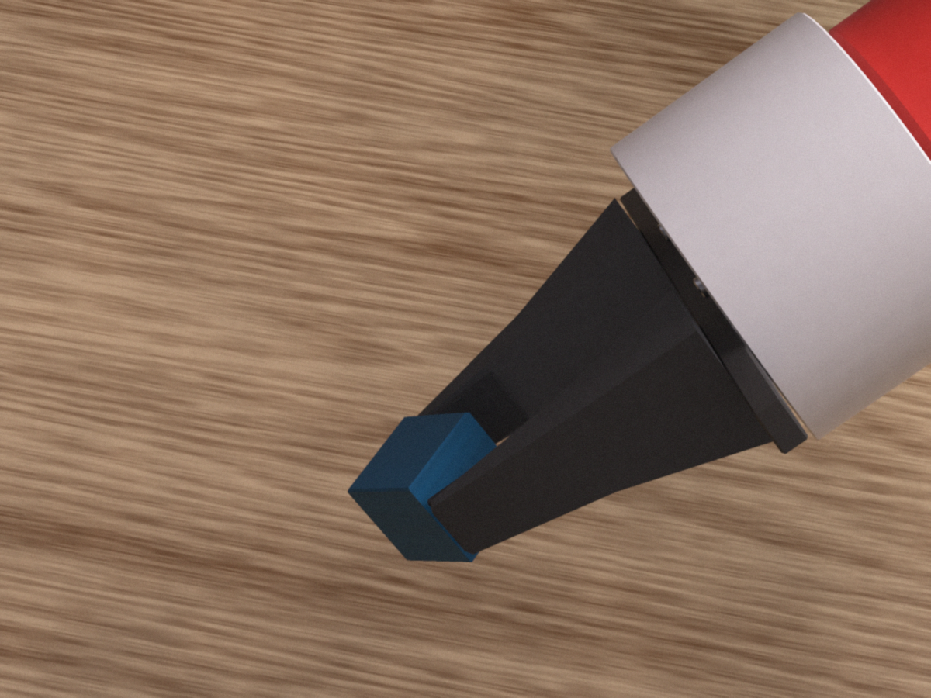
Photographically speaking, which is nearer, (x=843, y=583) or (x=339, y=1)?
(x=843, y=583)

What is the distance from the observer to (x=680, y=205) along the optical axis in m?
0.39

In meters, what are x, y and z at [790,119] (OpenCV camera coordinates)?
(0.065, -0.046, 0.383)

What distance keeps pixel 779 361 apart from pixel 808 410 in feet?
0.05

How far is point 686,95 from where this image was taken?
0.41m

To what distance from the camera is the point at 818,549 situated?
639 mm

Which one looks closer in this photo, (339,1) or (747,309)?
(747,309)

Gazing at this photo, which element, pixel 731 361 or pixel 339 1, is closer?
pixel 731 361

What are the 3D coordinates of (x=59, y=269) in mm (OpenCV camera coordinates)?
(-145, -28, 686)

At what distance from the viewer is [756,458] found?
0.66 metres

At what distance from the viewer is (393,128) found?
72.4cm

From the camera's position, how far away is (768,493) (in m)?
0.65

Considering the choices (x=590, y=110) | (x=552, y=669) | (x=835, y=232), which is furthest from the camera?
(x=590, y=110)

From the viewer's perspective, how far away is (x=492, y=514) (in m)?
0.41

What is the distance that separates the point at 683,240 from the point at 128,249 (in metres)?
0.35

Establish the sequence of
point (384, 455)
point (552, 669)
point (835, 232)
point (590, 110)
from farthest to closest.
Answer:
1. point (590, 110)
2. point (552, 669)
3. point (384, 455)
4. point (835, 232)

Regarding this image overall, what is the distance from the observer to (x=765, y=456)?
65.6cm

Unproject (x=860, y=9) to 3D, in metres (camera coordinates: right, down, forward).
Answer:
(0.084, -0.072, 0.406)

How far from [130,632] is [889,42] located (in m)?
0.33

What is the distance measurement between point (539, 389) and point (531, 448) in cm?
4.8

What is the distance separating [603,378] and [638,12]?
0.39 meters

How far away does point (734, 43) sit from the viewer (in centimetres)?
75.1

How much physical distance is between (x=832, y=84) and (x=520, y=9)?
0.39m
